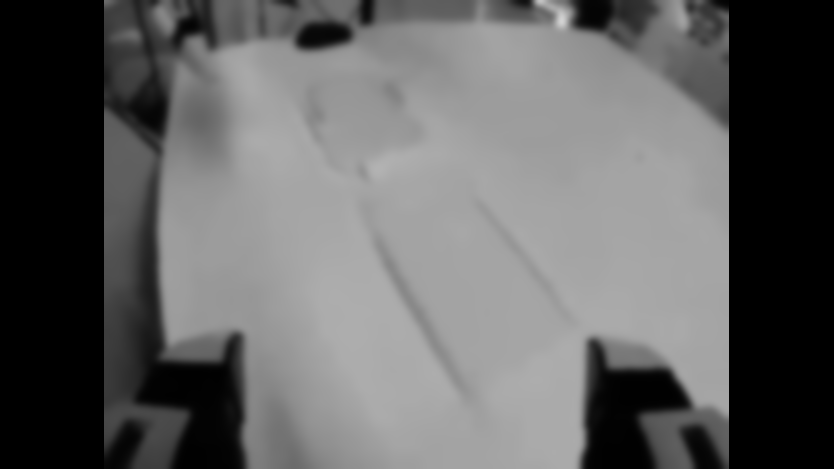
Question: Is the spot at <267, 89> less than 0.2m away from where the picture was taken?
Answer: No

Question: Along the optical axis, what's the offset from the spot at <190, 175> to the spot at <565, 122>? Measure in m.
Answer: 0.149m

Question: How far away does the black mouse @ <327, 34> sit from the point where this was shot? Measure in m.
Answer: 0.482m

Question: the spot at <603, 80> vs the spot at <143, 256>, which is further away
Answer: The spot at <603, 80>

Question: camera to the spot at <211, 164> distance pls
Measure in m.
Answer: 0.301m

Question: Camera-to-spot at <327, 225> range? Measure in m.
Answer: 0.280m

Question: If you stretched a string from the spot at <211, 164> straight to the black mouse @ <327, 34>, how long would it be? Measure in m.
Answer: 0.323m

